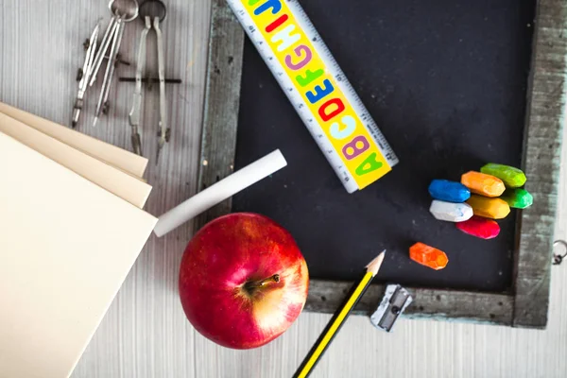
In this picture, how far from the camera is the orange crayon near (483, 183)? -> The distance between the lens and the orange crayon near (483, 183) is 0.423 m.
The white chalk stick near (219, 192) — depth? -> From the viewpoint of this photo, the white chalk stick near (219, 192) is 0.448 m away.
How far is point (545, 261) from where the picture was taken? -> Point (545, 261) sits 0.458 m from the camera.
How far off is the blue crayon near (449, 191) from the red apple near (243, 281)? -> The actual distance between the red apple near (243, 281) and the blue crayon near (449, 191) is close to 0.121 m.
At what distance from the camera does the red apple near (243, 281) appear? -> The red apple near (243, 281) is at a depth of 0.410 m.
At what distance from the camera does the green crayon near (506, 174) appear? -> From the look of it, the green crayon near (506, 174) is 0.427 m from the camera.
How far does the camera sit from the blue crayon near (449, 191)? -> The distance between the lens and the blue crayon near (449, 191) is 0.433 m.
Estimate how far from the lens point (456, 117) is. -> Looking through the camera, point (456, 117) is about 0.458 m away.
